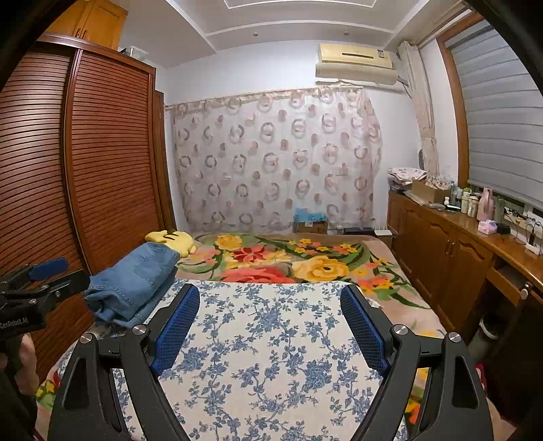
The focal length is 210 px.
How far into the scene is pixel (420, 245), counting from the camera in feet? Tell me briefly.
I'd say 4.7 ft.
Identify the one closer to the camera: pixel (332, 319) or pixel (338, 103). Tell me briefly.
Pretty sure it's pixel (332, 319).
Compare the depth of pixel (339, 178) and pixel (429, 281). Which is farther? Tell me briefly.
Pixel (339, 178) is the farther one.
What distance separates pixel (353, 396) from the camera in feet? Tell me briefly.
Estimated at 0.8 ft.
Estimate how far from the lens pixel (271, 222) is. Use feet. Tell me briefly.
Depth: 7.4 ft.
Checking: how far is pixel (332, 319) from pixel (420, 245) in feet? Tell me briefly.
Just about 5.0 ft.
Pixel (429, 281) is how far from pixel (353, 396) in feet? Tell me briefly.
roughly 5.0 ft
